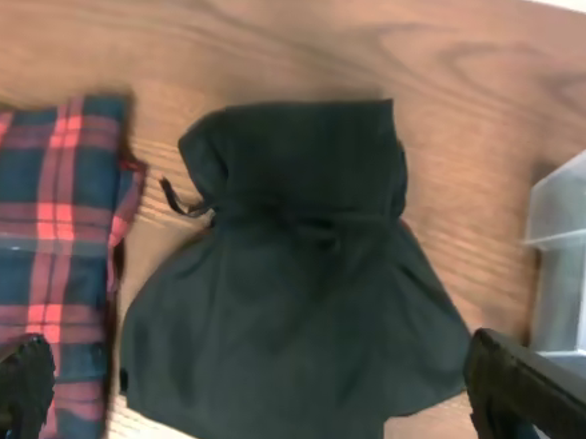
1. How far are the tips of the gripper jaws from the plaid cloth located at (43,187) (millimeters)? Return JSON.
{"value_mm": 312}
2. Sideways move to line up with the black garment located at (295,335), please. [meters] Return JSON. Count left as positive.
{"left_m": -0.036}
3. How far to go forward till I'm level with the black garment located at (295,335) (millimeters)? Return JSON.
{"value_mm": 187}
